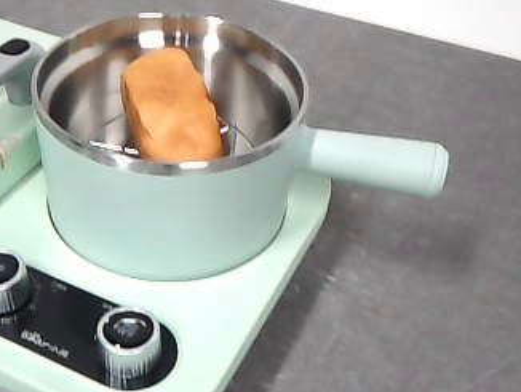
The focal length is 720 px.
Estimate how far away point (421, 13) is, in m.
0.745
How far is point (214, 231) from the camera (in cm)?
39.6
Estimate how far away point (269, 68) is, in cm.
43.6
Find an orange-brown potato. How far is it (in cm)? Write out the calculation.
Position in the image: (170, 103)
Endpoints: (127, 116), (210, 98)
Size in the image = √((210 - 127)² + (116 - 98)²) = 85 px
True size ≈ 4.9 cm
Distance from the camera = focal length · true size / size in the image = 720 · 4.9 / 85 = 41.5 cm
